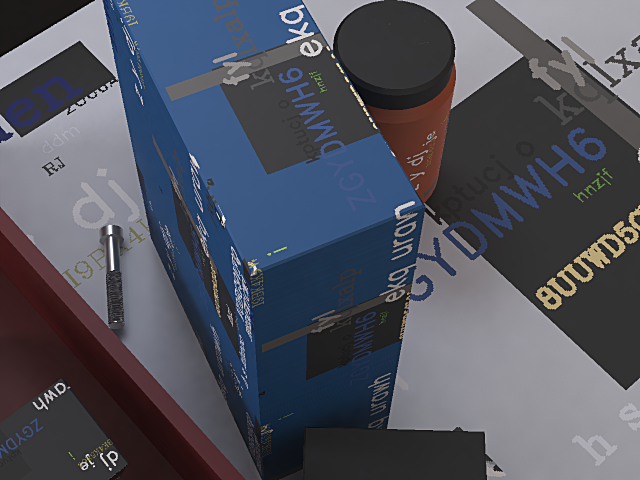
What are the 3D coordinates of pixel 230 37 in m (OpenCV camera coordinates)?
(-0.032, -0.073, 0.435)

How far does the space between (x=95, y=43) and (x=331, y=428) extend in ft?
0.97

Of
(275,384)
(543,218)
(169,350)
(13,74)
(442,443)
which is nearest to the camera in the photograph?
(275,384)

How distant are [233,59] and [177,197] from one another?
0.07m

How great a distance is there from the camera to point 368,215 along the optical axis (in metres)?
0.40

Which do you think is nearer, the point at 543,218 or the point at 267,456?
the point at 267,456

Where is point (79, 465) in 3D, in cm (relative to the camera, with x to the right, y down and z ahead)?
(-9.6, 9.0, 48.2)

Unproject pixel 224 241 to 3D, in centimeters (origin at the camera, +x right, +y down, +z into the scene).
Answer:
(-3.2, 0.1, 40.9)

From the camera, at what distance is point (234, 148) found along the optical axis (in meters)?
0.41

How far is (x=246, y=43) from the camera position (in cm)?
43.3

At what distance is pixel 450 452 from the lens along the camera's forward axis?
1.670 ft

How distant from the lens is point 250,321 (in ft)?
1.38

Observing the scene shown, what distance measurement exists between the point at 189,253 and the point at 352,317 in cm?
9.1

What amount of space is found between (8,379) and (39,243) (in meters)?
0.08

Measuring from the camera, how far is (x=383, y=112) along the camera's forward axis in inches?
21.91

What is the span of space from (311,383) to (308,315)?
2.43 inches

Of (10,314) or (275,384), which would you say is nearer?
(275,384)

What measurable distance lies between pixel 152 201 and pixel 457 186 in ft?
0.57

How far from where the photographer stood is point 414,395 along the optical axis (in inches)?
23.07

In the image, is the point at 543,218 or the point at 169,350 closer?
the point at 169,350

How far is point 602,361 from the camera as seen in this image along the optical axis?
59.7 cm

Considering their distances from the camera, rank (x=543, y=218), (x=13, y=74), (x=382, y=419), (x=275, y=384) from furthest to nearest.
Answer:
(x=13, y=74)
(x=543, y=218)
(x=382, y=419)
(x=275, y=384)

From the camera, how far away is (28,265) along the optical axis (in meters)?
0.54
